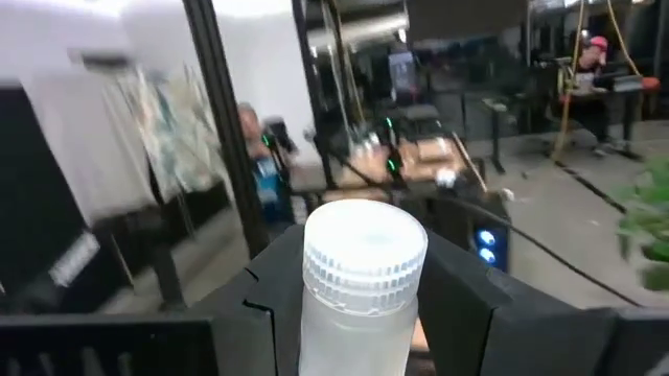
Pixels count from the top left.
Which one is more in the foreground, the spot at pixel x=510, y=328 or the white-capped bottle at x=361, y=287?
the spot at pixel x=510, y=328
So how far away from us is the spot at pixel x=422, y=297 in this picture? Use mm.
97 mm
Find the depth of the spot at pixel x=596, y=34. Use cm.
350.6 cm
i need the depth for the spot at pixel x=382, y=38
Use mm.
3535 mm
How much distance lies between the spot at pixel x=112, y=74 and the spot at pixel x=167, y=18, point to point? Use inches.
34.7 in
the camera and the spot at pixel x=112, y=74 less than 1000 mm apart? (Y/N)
N
